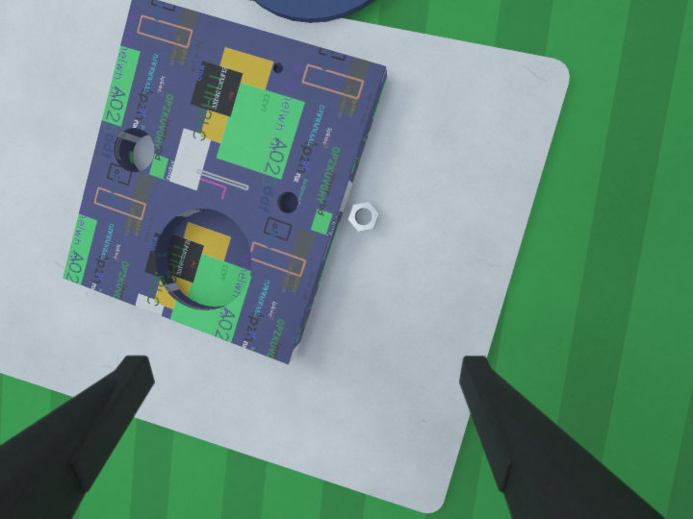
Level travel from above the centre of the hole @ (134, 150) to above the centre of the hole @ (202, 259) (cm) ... 6
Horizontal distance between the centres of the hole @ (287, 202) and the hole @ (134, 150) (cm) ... 8
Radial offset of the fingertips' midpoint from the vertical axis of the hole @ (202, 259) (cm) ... 8
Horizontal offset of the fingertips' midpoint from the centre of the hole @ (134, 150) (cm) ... 13
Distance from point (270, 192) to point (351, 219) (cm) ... 4
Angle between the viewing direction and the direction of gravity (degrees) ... 9
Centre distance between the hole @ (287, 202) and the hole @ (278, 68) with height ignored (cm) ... 6
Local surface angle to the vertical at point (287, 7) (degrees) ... 90
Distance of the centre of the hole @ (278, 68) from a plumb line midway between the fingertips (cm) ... 12
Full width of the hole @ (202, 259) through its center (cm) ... 5
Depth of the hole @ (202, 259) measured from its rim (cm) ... 1
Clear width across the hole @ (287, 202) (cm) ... 1
